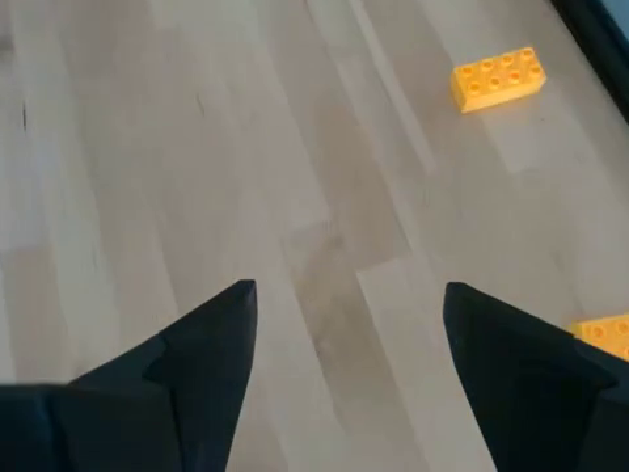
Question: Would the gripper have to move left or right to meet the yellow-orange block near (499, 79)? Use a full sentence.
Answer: To reach the yellow-orange block near (499, 79), the hand has to go right.

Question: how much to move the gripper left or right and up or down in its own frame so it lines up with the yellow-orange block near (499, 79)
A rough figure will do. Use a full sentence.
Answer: To center the yellow-orange block near (499, 79) on the tool axis, the gripper moves 6 in to the right and 2 in up.

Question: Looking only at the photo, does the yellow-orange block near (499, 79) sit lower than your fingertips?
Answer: No.

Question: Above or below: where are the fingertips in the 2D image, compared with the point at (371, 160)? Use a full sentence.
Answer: In the 2D image, the fingertips are below the point at (371, 160).

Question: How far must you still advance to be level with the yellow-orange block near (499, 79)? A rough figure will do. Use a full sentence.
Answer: The forward distance from the fingertips along the approach axis to the yellow-orange block near (499, 79) is 10 in.

